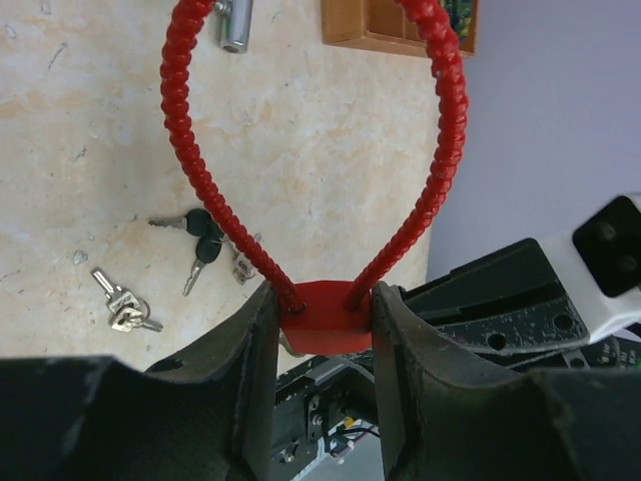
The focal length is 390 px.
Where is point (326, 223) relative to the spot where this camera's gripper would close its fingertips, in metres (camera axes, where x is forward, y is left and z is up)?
(0.310, 0.001, 0.039)

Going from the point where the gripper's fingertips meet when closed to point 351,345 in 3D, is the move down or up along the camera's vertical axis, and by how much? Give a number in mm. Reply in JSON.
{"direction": "down", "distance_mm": 19}

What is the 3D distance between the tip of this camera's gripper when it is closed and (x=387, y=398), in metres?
0.06

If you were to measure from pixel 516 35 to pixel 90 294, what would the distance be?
2.348 feet

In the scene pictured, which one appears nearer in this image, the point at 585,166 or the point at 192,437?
the point at 192,437

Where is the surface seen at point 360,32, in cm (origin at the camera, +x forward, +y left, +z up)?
(37.5, -3.3, 20.1)

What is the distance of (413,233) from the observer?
0.10 m

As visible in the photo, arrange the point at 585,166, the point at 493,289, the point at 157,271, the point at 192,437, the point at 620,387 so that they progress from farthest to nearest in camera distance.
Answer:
1. the point at 585,166
2. the point at 157,271
3. the point at 493,289
4. the point at 192,437
5. the point at 620,387

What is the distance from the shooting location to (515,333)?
0.598 ft

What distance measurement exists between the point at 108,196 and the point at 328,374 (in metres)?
0.35

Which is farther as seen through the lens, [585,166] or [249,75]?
[585,166]

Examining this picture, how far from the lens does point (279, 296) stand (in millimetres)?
132

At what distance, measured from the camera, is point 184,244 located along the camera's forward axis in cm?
31.1

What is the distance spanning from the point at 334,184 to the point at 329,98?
9.5 centimetres

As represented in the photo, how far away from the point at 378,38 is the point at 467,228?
0.43 m

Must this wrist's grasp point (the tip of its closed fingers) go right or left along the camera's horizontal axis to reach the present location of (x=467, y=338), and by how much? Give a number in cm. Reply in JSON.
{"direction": "right", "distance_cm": 6.5}

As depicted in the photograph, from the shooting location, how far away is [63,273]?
0.799ft

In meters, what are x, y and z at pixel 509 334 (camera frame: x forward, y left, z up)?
(0.182, -0.086, -0.044)

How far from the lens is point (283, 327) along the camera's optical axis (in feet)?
0.44

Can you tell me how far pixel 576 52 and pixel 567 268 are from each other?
22.24 inches

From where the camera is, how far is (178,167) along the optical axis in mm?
296

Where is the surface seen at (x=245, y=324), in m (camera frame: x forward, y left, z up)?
(0.100, 0.020, -0.021)

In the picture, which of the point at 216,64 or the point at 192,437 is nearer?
the point at 192,437

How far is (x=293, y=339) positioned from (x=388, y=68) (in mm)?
466

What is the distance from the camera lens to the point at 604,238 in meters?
0.20

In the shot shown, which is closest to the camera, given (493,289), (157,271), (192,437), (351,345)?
(192,437)

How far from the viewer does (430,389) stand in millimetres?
59
